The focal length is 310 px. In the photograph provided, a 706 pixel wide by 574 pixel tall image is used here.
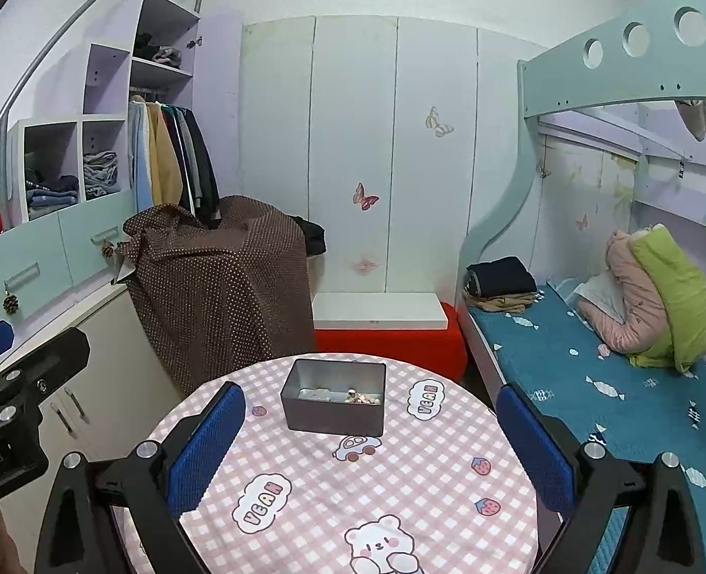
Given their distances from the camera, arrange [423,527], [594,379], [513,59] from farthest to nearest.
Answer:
[513,59] → [594,379] → [423,527]

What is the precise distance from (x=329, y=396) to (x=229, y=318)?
480 millimetres

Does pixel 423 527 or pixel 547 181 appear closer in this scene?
pixel 423 527

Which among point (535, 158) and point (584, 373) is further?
point (535, 158)

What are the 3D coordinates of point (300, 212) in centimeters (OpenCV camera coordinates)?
(-25.8, -36.7, 149.9)

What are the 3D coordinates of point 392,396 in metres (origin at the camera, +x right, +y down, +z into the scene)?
(0.065, 0.180, 0.489)

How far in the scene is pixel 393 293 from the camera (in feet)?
5.279

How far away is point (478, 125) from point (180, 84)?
149.5cm

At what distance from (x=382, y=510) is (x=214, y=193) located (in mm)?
1415

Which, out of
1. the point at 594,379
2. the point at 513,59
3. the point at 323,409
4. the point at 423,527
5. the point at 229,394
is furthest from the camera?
the point at 513,59

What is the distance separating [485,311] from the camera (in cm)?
130.8

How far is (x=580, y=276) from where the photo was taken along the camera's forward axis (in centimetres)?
148.1

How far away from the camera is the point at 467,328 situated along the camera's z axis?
138.7 cm

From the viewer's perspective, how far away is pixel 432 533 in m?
0.261

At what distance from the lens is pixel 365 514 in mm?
294

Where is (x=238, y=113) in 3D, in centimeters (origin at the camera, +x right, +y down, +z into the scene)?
(-56.6, -84.0, 127.8)

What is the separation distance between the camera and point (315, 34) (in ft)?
3.732

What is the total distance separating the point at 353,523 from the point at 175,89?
1.797m

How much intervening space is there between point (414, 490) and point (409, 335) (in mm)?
1020

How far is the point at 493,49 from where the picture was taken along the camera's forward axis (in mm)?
1091

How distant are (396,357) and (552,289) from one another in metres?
0.973

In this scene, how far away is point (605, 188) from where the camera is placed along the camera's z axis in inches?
50.34
